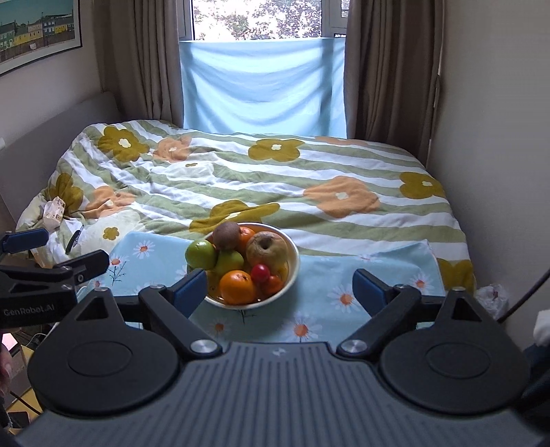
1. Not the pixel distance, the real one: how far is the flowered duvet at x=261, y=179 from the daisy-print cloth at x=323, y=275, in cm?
Around 68.1 centimeters
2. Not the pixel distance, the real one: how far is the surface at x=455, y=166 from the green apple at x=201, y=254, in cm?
Around 120.6 centimeters
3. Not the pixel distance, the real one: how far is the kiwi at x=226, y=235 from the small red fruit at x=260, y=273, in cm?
Around 9.3 centimeters
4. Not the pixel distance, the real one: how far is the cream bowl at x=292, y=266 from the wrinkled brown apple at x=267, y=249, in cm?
Around 5.9 centimeters
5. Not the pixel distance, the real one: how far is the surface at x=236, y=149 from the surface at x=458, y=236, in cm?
Around 105.4 centimeters
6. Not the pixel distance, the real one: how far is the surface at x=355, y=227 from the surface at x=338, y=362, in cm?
Around 79.7 centimeters
